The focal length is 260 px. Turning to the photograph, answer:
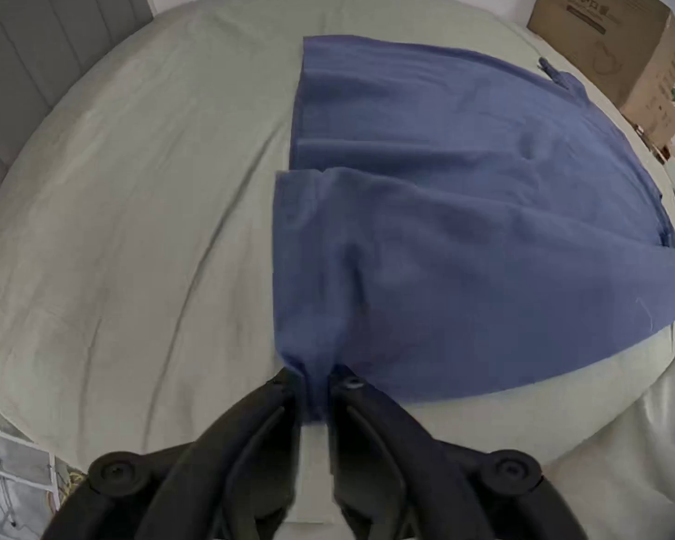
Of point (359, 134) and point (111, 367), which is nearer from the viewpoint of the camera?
point (111, 367)

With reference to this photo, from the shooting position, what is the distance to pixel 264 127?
0.173m

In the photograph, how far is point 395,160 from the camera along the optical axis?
0.161 m

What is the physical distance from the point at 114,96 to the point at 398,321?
0.417m

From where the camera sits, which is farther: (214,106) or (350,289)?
(214,106)

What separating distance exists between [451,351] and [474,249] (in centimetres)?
6.0

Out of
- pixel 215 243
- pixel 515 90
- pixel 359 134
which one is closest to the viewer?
pixel 215 243

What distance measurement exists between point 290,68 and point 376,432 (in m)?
0.295

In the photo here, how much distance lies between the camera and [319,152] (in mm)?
159

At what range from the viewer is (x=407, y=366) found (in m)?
0.123

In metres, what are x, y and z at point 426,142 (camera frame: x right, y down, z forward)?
(0.066, -0.092, 0.170)

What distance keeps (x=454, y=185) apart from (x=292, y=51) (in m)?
0.242

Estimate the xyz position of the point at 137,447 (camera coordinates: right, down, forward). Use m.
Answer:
(-0.103, 0.098, 0.091)

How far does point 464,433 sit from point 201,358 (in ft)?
0.469

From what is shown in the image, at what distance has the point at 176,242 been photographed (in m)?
0.135

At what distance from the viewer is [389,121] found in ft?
0.584

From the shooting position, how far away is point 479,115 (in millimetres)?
194

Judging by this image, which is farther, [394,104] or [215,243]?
[394,104]

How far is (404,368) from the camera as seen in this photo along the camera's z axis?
4.85 inches

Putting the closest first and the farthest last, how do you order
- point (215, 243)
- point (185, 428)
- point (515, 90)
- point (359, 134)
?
point (185, 428) < point (215, 243) < point (359, 134) < point (515, 90)

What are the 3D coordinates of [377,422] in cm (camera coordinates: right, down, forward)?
(1.3, 4.5, 6.9)

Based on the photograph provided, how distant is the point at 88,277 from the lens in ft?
0.399

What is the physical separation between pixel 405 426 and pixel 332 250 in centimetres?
9.1
